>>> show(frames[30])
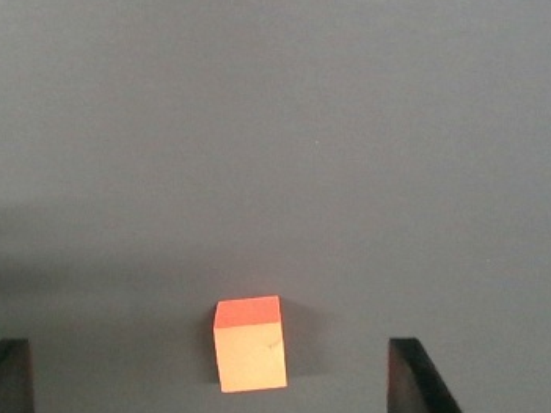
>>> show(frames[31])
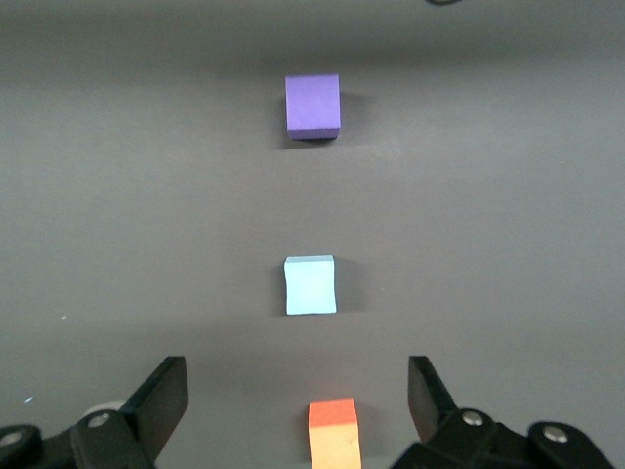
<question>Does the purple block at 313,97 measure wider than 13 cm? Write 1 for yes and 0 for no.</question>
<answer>0</answer>
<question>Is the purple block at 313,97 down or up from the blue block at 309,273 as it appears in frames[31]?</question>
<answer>Up</answer>
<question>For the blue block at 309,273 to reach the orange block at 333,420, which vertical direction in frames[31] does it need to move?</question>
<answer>Down</answer>
